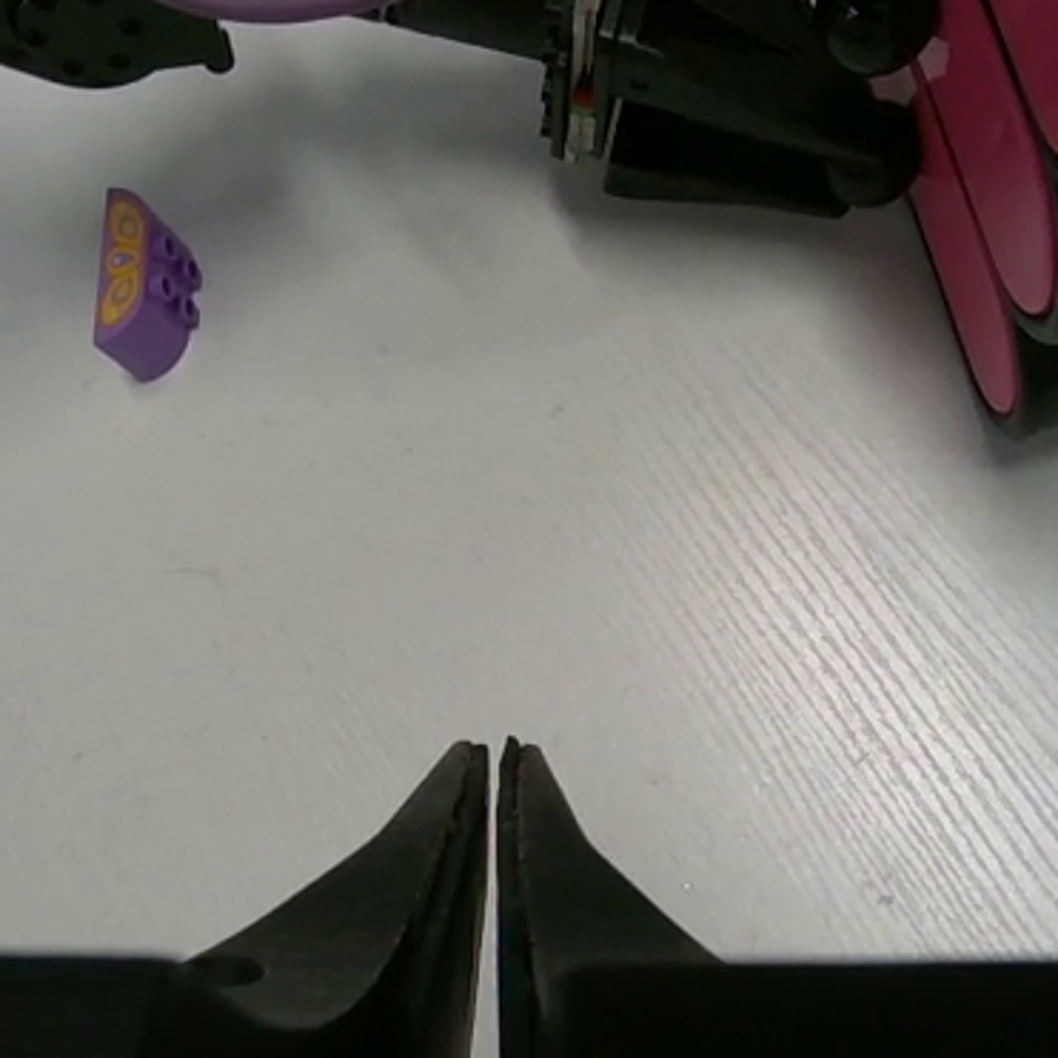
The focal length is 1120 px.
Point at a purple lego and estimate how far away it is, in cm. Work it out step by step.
Pixel: (146, 323)
Edge pixels: (141, 380), (156, 215)
Span in pixels = sqrt((156 - 141)**2 + (380 - 215)**2) = 166 px
True span ~ 5.9 cm
Depth = focal length * true span / span in pixels = 1120 * 5.9 / 166 = 39.8 cm
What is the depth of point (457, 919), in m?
0.096
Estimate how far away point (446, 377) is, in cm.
39.2
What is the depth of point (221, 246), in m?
0.429
